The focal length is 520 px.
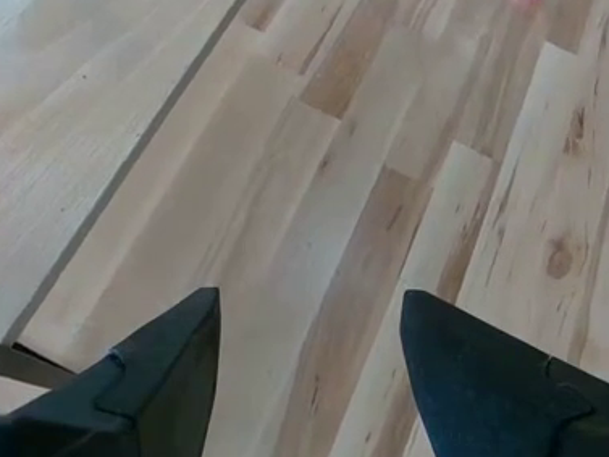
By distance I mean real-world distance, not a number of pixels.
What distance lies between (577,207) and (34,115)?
39.3 centimetres

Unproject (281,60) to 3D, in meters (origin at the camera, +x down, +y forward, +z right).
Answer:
(-0.136, 0.423, -0.019)

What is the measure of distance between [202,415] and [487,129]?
0.40 metres

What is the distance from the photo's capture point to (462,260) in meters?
0.39

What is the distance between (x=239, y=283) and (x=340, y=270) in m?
0.07

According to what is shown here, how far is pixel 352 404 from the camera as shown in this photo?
0.34m

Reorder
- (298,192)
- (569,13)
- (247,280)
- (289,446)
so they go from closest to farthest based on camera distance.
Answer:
1. (289,446)
2. (247,280)
3. (298,192)
4. (569,13)

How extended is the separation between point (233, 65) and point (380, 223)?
0.17 m

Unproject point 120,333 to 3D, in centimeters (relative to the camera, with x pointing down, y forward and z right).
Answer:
(6.7, 32.9, -11.8)

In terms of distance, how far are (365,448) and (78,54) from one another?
0.28m

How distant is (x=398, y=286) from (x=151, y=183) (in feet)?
0.62

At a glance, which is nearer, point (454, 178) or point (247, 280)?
point (247, 280)

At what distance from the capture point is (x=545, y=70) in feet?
1.54

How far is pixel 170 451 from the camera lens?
0.228 feet

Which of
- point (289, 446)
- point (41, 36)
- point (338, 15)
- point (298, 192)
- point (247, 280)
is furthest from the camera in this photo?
point (338, 15)

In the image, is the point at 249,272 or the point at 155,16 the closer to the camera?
the point at 155,16

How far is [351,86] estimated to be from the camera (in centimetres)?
42.6

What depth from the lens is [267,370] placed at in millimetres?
338

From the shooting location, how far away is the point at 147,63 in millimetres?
232

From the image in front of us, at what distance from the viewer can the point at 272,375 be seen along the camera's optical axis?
338mm

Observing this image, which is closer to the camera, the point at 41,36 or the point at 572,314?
the point at 41,36

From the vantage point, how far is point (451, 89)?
443 millimetres

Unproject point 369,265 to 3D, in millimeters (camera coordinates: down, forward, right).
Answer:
(26, 376, 45)
